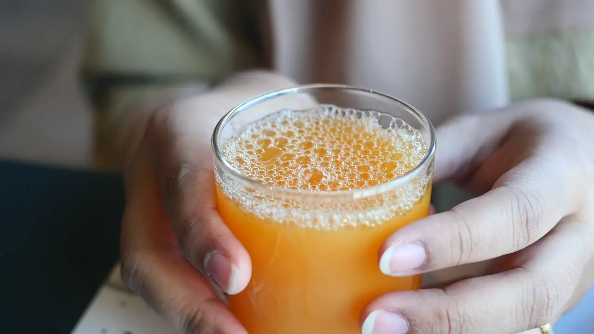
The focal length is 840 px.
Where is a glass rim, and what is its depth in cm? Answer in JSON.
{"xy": [318, 192], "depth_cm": 25.7}
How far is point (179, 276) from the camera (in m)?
0.310
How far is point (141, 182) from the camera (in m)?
0.353
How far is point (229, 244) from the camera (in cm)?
27.5
